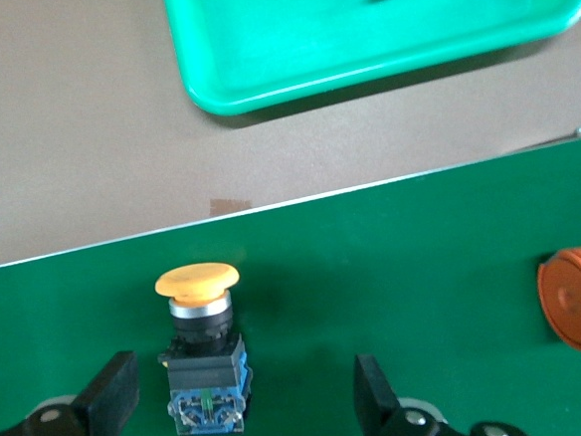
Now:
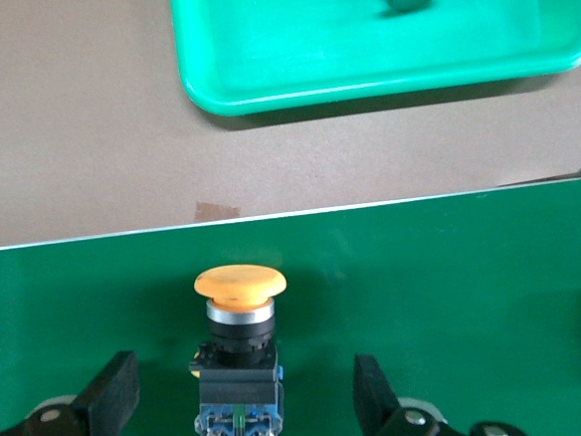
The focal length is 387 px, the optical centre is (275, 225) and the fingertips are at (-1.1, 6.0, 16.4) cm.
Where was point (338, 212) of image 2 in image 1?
[340, 195]
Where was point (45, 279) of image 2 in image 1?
[79, 281]
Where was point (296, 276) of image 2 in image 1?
[300, 262]
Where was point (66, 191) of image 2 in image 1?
[90, 201]
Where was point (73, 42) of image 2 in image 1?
[81, 61]
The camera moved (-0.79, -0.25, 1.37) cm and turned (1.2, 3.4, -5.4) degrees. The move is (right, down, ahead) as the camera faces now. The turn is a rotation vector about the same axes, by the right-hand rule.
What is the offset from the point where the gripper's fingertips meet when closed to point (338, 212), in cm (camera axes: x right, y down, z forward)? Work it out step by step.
In image 1: (340, 195)
Lens distortion: small
Without the rotation = (340, 195) rotated by (-1.2, -3.4, 5.4) degrees = (319, 208)
Parallax in x = 319 − 338 = -19 px
Pixels from centre = 319 − 275 = 44 px
Depth = (focal length × move right − pixels from centre × move ahead) / parallax = (387 × (-0.79) − 44 × 1.37) / (-19) = (-305.73 − 60.28) / (-19) = -366.01 / (-19) = 19.3 cm
Right of the camera = (x − centre x) × depth / focal length = (338 − 275) × 19.3 / 387 = 3.1 cm
Down from the camera = (y − centre y) × depth / focal length = (212 − 225) × 19.3 / 387 = -0.6 cm
From the fingertips = (right, down, depth) − fingertips = (3.1, -0.6, 19.3) − (-1.1, 6.0, 16.4) = (4.2, -6.6, 2.9) cm
Would the fingertips close on that exact spot? no
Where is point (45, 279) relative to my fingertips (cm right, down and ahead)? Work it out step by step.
In image 1: (79, 281)
Lens distortion: small
Without the rotation = (79, 281) rotated by (-1.2, -3.4, 5.4) degrees = (44, 271)
Parallax in y = 271 − 279 = -8 px, too small to triangulate
Depth ≈ 18.6 cm
Right of the camera = (x − centre x) × depth / focal length = (45 − 275) × 18.6 / 387 = -11.1 cm
Down from the camera = (y − centre y) × depth / focal length = (279 − 225) × 18.6 / 387 = 2.6 cm
From the fingertips = (right, down, depth) − fingertips = (-11.1, 2.6, 18.6) − (-1.1, 6.0, 16.4) = (-10.0, -3.4, 2.2) cm
Would the fingertips close on that exact spot? no
